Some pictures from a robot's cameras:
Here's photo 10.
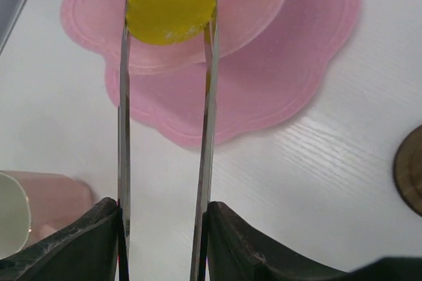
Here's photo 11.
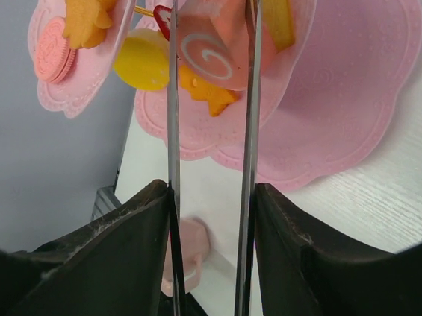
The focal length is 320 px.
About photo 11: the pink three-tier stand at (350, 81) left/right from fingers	0.12 m right
